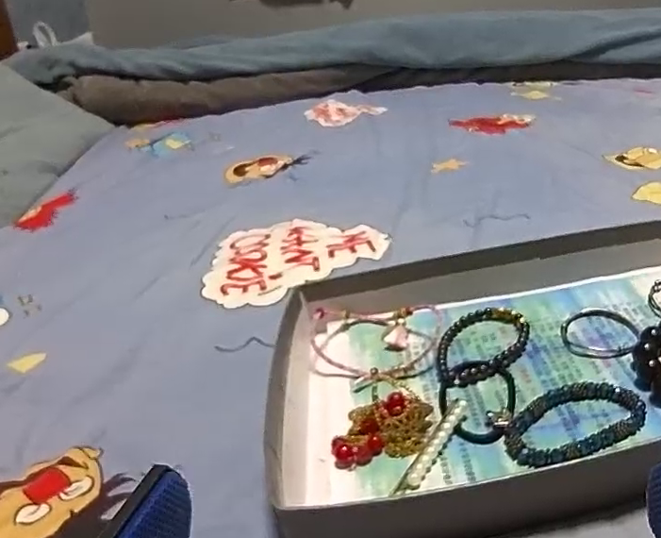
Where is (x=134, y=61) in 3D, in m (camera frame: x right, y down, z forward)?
(-0.462, -0.474, 1.229)

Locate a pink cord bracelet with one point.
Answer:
(375, 338)

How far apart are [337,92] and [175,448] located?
1.004 metres

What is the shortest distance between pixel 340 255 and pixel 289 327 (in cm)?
14.5

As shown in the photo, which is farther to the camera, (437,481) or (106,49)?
(106,49)

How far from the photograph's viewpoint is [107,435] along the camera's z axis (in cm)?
29.8

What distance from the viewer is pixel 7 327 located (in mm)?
432

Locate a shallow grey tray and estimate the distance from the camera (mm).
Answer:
(476, 536), 195 mm

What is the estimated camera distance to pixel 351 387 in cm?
30.8

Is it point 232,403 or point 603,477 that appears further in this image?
point 232,403

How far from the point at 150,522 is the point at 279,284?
1.132 ft

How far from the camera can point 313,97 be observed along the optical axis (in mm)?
1194

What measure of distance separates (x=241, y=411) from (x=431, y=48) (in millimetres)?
1050

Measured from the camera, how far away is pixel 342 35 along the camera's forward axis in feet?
3.909

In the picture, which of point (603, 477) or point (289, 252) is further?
point (289, 252)

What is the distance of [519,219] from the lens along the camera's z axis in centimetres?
47.4

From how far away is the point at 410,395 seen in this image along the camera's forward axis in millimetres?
293

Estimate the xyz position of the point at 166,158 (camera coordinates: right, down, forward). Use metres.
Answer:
(-0.256, -0.171, 0.864)

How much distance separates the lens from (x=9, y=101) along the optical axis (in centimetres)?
100.7
